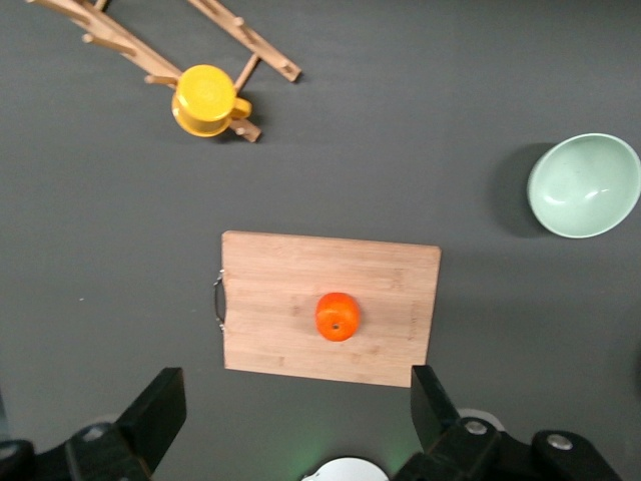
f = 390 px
The point at <601, 465> vs the point at <469, 401>: is the first one nearer the camera? Return a boolean.

true

For this photo, is the point at <133, 244> or the point at <133, 413> closer to the camera?

the point at <133, 413>

How far away does the point at <347, 203> sit from the point where this was shot? Round it.

58 cm

